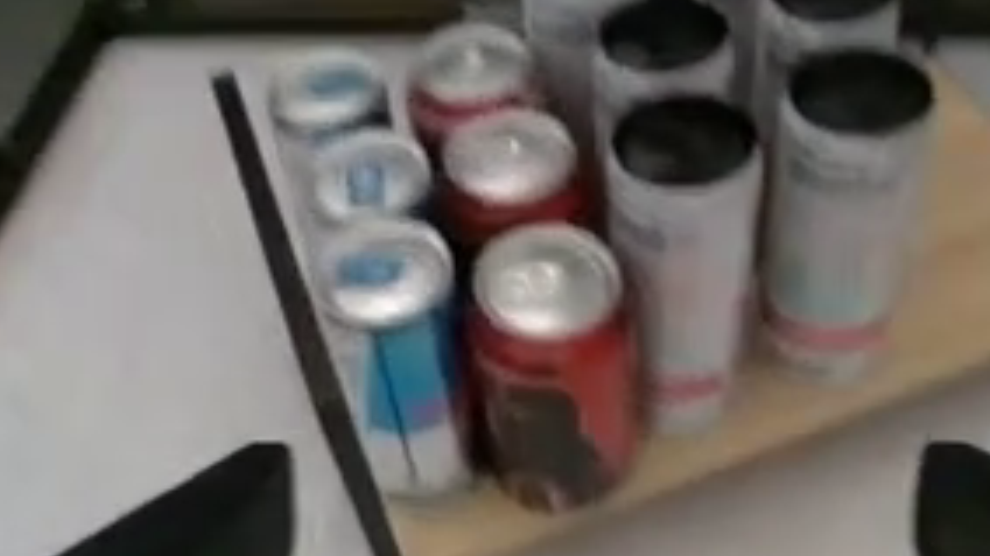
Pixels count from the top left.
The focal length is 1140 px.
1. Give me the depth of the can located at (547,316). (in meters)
Roughly 0.411 meters.
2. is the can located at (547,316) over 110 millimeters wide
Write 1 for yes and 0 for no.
0
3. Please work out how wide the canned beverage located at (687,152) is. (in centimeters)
Approximately 5.0 centimeters.
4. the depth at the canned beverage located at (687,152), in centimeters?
Somewhere near 41.3 centimeters.
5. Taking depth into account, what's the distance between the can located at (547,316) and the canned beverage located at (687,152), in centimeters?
7.9 centimeters or so.
